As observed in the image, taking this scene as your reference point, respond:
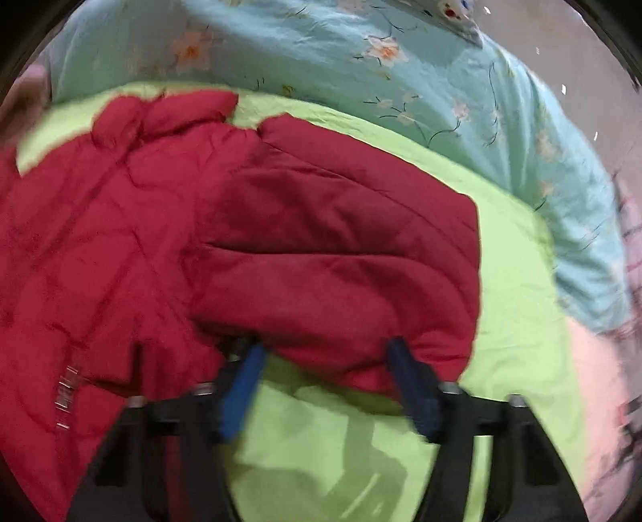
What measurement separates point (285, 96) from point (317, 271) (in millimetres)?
351

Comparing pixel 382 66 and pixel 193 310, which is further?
pixel 382 66

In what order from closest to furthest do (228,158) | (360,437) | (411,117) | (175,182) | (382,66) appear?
(360,437), (175,182), (228,158), (382,66), (411,117)

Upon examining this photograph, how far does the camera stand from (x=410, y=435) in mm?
132

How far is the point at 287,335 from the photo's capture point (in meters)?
0.110

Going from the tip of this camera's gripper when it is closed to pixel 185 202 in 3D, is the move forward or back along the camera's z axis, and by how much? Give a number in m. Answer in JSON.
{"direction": "forward", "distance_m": 0.036}

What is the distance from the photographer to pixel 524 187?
352 millimetres

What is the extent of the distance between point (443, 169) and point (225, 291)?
38.4 cm

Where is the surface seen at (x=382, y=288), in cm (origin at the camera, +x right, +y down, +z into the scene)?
(2.9, 0.7, 12.1)

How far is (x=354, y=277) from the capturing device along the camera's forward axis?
11.9cm

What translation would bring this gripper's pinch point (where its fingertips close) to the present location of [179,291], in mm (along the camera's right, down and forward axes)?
(-92, -26, 6)

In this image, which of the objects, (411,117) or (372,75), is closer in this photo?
(372,75)

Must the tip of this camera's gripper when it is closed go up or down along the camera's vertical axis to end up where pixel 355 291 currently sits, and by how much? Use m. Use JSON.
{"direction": "up", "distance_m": 0.028}

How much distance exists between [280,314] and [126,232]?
5.55 inches

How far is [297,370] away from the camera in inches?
5.62

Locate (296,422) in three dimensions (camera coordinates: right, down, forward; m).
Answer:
(-0.017, 0.085, 0.124)

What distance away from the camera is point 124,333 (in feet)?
0.336

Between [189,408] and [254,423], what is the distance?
0.068 meters

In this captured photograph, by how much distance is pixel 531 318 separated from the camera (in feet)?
0.776

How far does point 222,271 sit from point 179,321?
1.75 inches

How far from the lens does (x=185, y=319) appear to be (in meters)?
0.128

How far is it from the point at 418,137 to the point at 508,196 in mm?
223

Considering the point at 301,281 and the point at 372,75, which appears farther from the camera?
the point at 372,75

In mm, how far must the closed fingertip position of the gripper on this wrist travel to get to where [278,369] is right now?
38

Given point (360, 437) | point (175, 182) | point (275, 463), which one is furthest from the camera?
point (175, 182)

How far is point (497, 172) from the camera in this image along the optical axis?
35.6 cm

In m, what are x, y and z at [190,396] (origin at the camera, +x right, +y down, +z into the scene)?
(-0.046, 0.042, 0.068)
